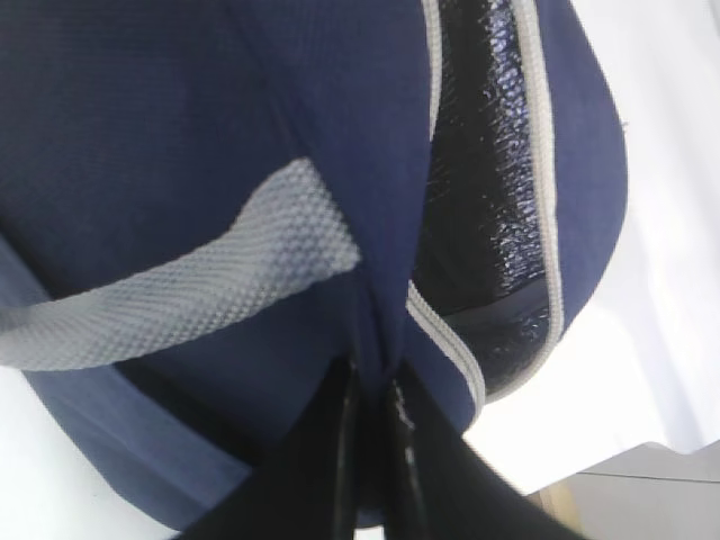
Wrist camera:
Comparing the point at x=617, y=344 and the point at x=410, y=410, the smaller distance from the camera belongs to the point at x=410, y=410.
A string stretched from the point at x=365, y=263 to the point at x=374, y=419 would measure 27 mm.
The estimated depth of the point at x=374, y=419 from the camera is 97 mm.
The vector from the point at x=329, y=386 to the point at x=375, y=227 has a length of 31 mm.
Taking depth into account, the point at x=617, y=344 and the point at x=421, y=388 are 323 mm apart.
